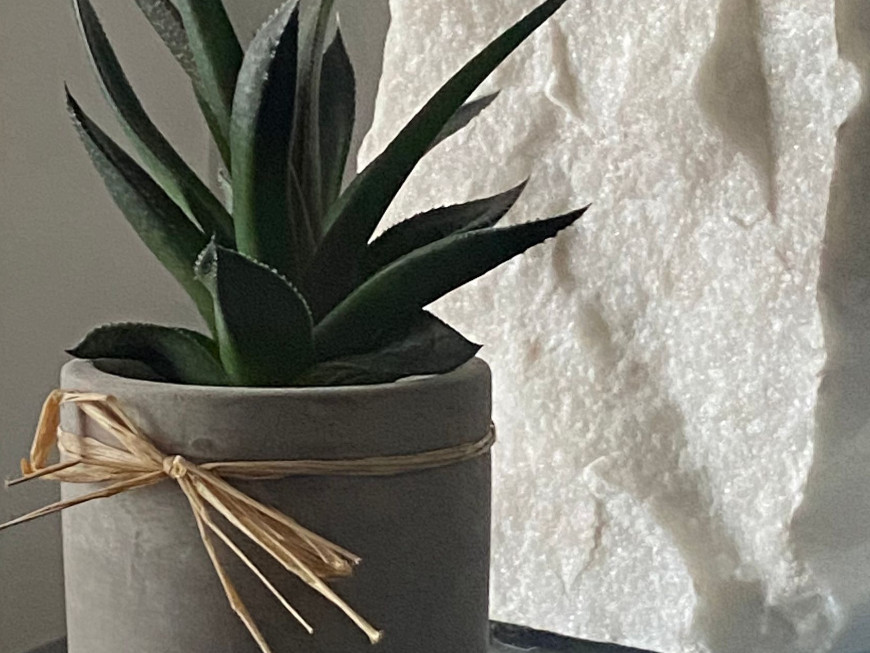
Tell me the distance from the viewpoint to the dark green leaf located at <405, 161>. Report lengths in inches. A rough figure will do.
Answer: From the lens, the dark green leaf located at <405, 161> is about 21 inches away.
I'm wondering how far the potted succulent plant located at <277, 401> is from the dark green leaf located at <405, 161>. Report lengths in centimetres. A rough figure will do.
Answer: Between the dark green leaf located at <405, 161> and the potted succulent plant located at <277, 401>, the distance is 6 centimetres.
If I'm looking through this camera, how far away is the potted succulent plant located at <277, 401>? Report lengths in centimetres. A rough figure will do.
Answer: The depth of the potted succulent plant located at <277, 401> is 51 centimetres.
